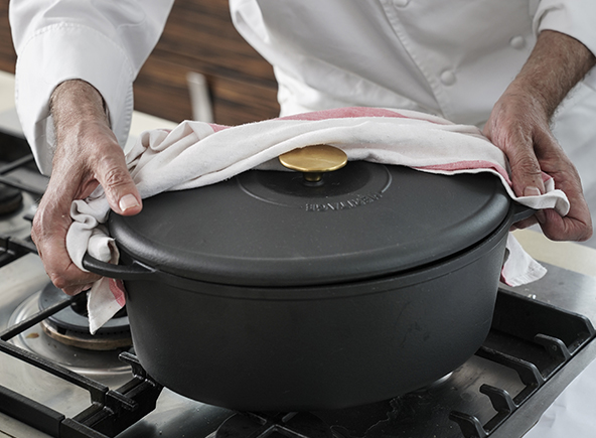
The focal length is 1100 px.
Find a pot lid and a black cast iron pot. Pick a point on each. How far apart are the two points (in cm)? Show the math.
Pot lid: pixel (314, 225), depth ≈ 87.2 cm
Black cast iron pot: pixel (311, 283), depth ≈ 83.2 cm
Difference in the image plane ≈ 4.4 cm
Depth difference = 87.2 - 83.2 = 4.0 cm
Straight-line distance = √(difference in the image plane² + depth difference²) = √(4.4² + 4.0²) = 5.9 cm
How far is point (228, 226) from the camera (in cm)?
87.4
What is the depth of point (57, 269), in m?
0.942
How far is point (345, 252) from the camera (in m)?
0.841
